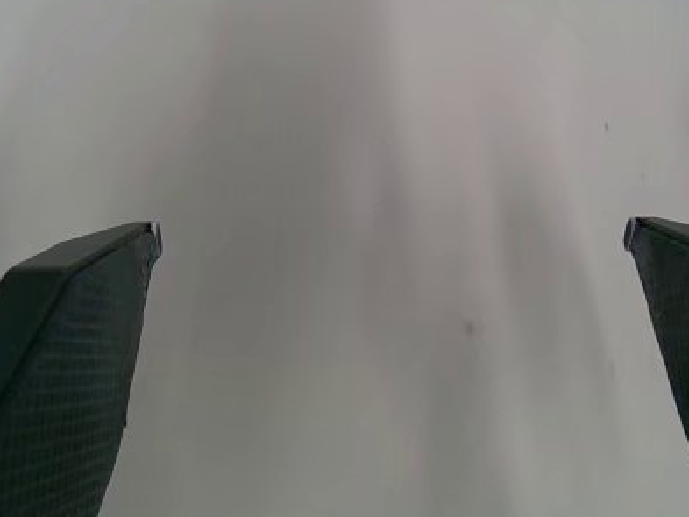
(1) I'm trying to tell which is farther from the camera, the surface at (677, 342) or the surface at (307, 79).
Solution: The surface at (307, 79).
(2) I'm trying to tell which is farther from the camera, the surface at (312, 146) or the surface at (449, 435).
Solution: The surface at (312, 146).
(3) I'm trying to tell which is farther from the camera, the surface at (325, 247) or the surface at (37, 356).
Solution: The surface at (325, 247).
(4) Give me the range from the camera to the surface at (486, 127).
Solution: ~6.7 inches.
(5) The surface at (449, 435) to the surface at (486, 127), how far?
Solution: ~3.0 inches.
(6) Tell me the distance between the surface at (325, 247) and the surface at (677, 342).
Solution: ~3.3 inches.
